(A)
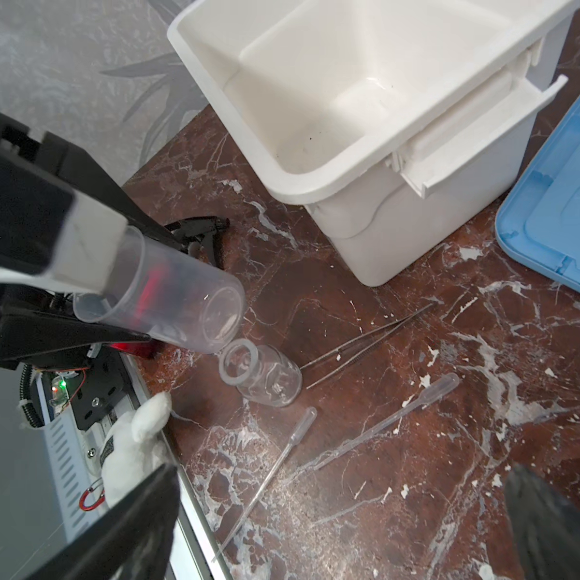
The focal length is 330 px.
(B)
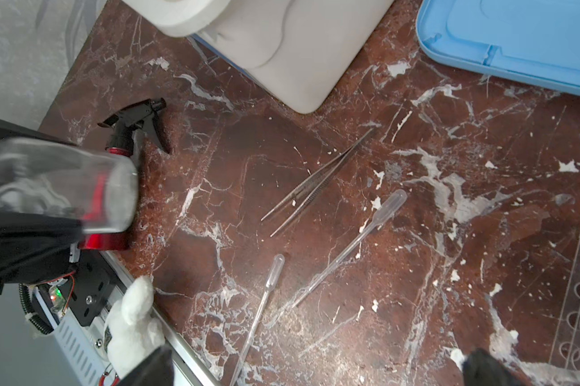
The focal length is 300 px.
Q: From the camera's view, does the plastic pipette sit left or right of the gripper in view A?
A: right
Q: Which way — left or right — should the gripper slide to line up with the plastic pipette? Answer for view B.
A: right
